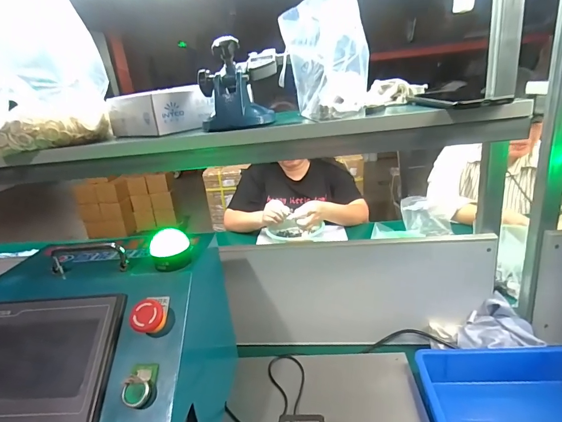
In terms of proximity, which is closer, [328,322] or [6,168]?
[6,168]

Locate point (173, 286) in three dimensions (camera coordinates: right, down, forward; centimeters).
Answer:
(-13.8, 9.7, 45.2)

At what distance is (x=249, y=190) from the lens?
4.422 ft

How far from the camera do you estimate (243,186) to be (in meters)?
1.354

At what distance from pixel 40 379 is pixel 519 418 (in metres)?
0.651

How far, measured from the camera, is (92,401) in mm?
385

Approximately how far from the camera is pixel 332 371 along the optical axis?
24.19 inches

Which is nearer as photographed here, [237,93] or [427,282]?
[237,93]

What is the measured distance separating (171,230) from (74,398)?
0.219m

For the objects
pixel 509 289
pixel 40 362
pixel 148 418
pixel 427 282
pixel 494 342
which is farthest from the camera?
pixel 509 289

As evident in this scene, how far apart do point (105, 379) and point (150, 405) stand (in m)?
0.065

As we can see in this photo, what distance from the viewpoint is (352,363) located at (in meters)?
0.626

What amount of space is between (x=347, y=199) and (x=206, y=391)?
908 mm

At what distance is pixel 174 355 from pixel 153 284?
0.099 meters

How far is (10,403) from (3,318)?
0.103 meters

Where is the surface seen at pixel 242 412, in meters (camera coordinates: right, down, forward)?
(-0.059, 0.315, 0.551)

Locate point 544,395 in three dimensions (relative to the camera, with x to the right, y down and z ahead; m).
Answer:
(0.413, 0.289, 0.552)

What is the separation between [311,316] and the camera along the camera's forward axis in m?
0.722

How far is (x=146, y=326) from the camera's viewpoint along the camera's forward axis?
40.5 cm

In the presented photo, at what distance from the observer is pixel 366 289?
71.6cm

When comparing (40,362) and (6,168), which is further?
(6,168)

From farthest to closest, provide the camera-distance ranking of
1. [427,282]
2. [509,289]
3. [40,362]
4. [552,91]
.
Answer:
[509,289] > [427,282] > [552,91] > [40,362]

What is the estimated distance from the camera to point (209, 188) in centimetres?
227.6
